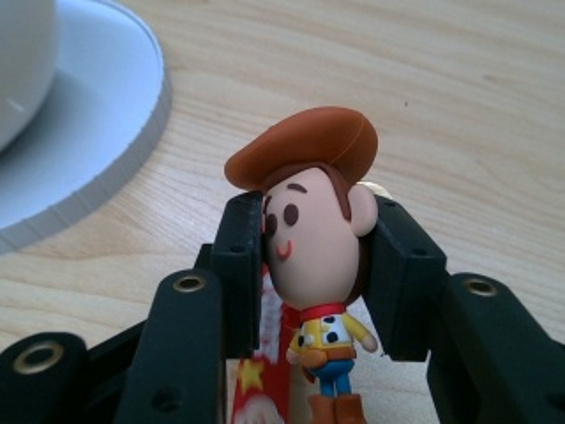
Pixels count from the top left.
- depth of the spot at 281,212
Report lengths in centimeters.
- Approx. 9.0 centimeters.
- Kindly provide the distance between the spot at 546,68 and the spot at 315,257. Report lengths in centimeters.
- Approx. 21.5 centimeters.
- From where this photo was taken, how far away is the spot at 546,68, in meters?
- Approx. 0.216 meters.
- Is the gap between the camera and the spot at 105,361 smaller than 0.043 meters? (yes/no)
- No.
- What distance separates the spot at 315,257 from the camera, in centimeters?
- Approx. 8.3 centimeters.
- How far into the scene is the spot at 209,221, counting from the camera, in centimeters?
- Approx. 16.0 centimeters.
